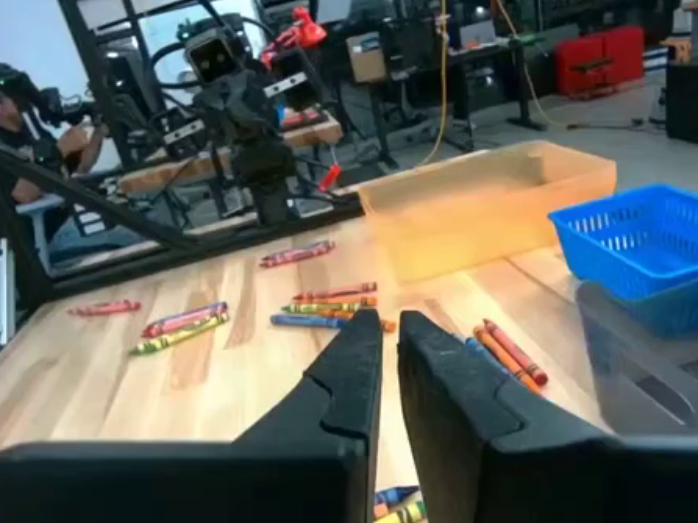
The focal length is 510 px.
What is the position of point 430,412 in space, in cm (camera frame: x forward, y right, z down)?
(8.2, 1.3, 2.4)

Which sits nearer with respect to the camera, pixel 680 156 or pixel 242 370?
pixel 242 370

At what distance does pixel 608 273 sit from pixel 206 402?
0.334m

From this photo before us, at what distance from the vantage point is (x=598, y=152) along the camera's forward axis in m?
3.405

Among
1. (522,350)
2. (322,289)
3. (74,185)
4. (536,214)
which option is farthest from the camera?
(74,185)

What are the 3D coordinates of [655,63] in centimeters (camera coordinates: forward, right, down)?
(516.4, 316.4, -205.0)

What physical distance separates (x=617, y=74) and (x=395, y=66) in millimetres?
2446

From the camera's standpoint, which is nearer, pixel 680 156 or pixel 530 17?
pixel 680 156

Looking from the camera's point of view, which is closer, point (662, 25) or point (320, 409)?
point (320, 409)

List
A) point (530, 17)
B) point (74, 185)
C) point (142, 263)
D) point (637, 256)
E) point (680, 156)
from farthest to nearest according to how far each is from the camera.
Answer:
point (530, 17) → point (680, 156) → point (142, 263) → point (74, 185) → point (637, 256)

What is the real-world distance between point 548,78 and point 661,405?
548.7 centimetres

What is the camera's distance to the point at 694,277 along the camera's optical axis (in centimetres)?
32.0

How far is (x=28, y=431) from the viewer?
0.436 metres

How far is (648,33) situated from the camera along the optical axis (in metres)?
5.140

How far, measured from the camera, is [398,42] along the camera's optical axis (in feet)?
12.639

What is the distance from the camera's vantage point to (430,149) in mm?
4287

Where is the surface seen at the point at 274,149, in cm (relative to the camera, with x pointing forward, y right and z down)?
(69.4, -10.2, -15.4)

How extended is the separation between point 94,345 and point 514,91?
512.4cm

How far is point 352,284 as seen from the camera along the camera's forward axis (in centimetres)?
55.5

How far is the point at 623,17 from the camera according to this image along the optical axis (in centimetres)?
507.3

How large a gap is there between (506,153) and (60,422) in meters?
0.585

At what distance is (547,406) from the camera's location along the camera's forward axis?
0.067 meters

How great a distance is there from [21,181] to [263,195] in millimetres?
367
